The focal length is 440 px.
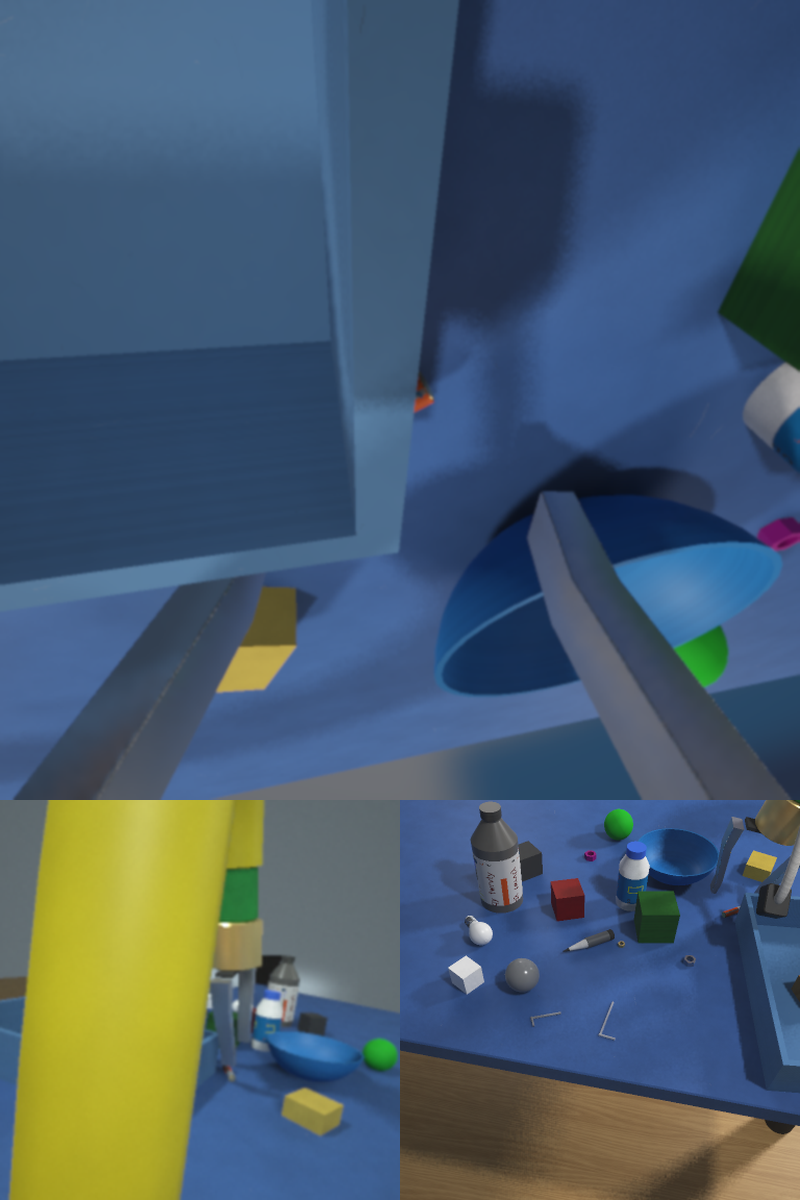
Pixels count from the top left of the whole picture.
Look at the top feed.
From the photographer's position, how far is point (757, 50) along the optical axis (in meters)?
0.089

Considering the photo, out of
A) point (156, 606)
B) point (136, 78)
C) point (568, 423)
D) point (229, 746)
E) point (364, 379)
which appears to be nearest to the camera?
point (364, 379)

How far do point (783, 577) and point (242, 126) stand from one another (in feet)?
1.493

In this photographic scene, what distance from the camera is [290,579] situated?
0.195 metres

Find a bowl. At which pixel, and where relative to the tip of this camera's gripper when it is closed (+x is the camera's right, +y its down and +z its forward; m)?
[658,585], offset (0.133, 0.066, 0.114)

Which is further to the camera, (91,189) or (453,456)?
(453,456)

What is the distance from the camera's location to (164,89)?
0.073 m

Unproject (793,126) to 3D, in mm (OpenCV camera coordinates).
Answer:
(90, -63, 101)

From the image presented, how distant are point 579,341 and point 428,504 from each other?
0.281 ft

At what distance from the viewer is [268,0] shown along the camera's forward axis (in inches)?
2.68

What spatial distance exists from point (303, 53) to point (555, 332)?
3.58 inches

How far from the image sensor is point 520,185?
0.098 metres

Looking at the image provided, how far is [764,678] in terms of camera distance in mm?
675

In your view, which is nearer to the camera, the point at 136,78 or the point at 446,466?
the point at 136,78

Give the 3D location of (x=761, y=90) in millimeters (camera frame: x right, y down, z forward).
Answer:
(77, -66, 94)

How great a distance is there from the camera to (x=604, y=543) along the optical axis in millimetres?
143

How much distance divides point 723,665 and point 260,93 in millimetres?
355

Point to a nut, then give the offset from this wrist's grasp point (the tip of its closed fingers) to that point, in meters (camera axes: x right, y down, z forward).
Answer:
(780, 533), offset (0.219, 0.047, 0.140)

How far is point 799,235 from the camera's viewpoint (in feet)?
0.353
